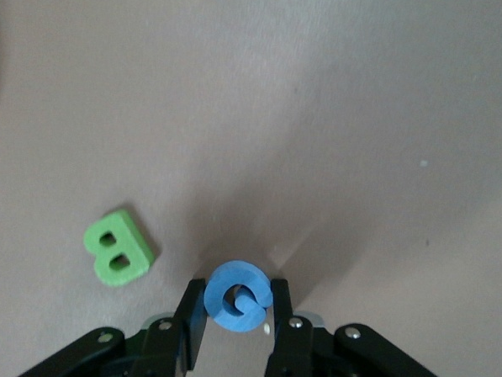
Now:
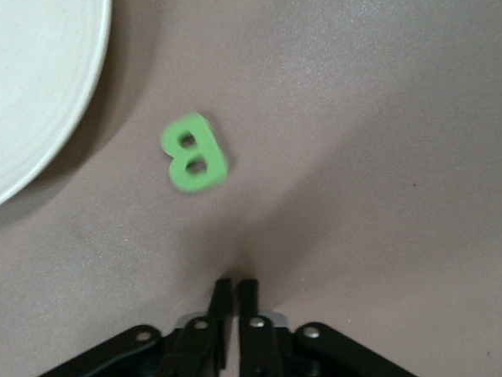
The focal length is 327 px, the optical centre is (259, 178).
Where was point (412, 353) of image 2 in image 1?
[349, 264]
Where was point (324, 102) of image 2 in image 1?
[176, 36]
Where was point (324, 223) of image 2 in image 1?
[216, 157]
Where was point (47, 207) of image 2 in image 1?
out of view
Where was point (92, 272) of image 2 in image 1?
[12, 269]
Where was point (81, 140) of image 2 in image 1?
out of view
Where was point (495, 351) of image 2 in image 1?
[433, 239]
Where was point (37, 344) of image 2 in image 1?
out of view
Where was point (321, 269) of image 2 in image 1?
[229, 205]
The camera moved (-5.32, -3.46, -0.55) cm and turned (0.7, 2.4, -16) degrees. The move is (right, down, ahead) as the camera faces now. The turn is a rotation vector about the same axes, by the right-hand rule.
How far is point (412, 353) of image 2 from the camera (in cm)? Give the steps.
In image 1: (349, 264)
Lens distortion: small
Corrected for the turn = (349, 264) rotated by (-0.7, -2.4, 16) degrees = (307, 287)
Disparity in x = 307 − 412 = -105 px
Pixels from centre = 307 − 259 = 48 px
Depth = (focal length × move right − pixels from centre × move ahead) / disparity = (327 × (-5.32) − 48 × (-0.55)) / (-105) = (-1739.64 − (-26.4)) / (-105) = -1713.24 / (-105) = 16.3 cm
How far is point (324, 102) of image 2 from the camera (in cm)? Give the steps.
In image 1: (176, 36)
Lens distortion: small
Corrected for the turn = (176, 36) rotated by (-0.7, -2.4, 16) degrees = (204, 20)
Disparity in x = 204 − 324 = -120 px
Pixels from centre = 204 − 259 = -55 px
Depth = (focal length × move right − pixels from centre × move ahead) / disparity = (327 × (-5.32) − (-55) × (-0.55)) / (-120) = (-1739.64 − 30.25) / (-120) = -1769.89 / (-120) = 14.7 cm
